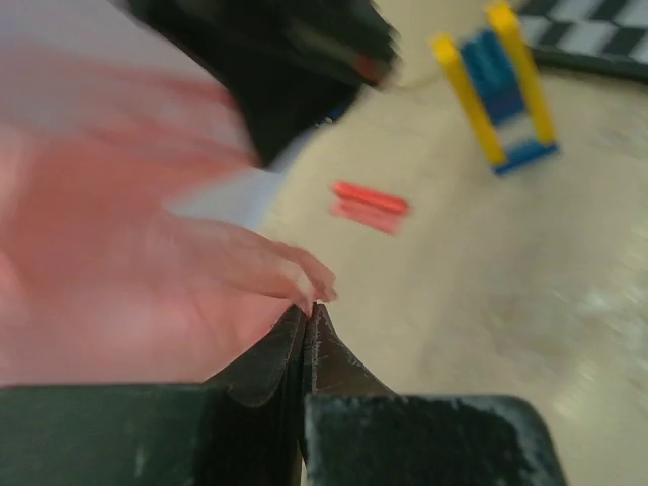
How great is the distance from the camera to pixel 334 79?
0.155 m

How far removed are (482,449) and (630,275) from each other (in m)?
0.367

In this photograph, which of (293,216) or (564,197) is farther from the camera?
(293,216)

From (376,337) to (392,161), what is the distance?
0.234 m

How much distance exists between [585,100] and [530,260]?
0.180 metres

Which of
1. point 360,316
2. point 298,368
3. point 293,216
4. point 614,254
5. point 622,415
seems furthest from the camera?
point 293,216

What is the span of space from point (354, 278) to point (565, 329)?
0.229m

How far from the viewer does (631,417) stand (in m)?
0.283

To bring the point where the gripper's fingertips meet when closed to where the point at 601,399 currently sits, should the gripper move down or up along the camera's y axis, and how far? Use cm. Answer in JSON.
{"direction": "down", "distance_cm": 9.2}

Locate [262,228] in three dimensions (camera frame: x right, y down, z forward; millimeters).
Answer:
(-108, -29, 630)

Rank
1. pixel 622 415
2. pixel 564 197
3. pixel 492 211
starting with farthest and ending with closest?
pixel 492 211, pixel 564 197, pixel 622 415

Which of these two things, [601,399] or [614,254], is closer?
[601,399]

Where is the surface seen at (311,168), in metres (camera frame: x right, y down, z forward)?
(-0.030, -0.122, 0.620)

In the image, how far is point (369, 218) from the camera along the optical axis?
0.505m

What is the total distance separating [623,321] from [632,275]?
1.53 inches

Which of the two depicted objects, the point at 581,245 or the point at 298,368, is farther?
the point at 581,245

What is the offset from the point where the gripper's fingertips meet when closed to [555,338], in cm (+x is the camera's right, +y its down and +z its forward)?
(19.8, 5.4, 18.2)

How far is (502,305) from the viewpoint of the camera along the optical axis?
1.204 ft

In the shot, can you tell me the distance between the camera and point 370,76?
0.147 meters

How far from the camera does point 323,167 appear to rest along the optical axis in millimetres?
602

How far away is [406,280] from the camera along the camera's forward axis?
1.436ft

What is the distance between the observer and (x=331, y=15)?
0.123 m

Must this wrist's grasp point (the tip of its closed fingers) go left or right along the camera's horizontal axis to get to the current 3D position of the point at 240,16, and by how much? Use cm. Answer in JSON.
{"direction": "left", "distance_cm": 2.0}

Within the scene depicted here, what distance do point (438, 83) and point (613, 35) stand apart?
19.6 cm

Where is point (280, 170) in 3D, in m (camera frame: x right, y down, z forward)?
(-0.084, -0.128, 0.668)

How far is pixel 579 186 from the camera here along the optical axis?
0.368m

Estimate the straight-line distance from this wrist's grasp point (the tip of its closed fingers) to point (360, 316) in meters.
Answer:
0.314
